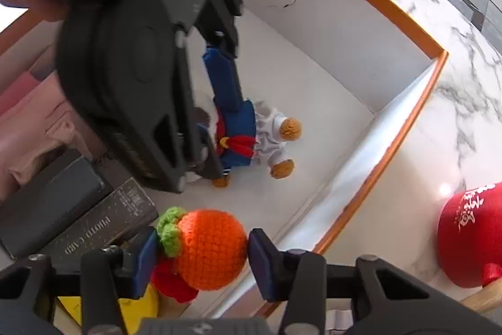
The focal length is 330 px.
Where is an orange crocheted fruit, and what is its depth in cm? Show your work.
Location: (213, 251)
Opposite edges: (209, 290), (213, 210)
Size in pixels = √((213 − 209)² + (290 − 210)²) = 80 px
Actual size ≈ 3.0 cm
Depth = focal length × actual size ÷ size in pixels = 330 × 3.0 ÷ 80 = 12.4 cm
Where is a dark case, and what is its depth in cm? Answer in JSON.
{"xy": [67, 187], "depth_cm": 19.9}
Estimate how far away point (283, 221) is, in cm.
24.3
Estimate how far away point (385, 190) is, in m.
0.253
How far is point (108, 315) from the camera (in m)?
0.063
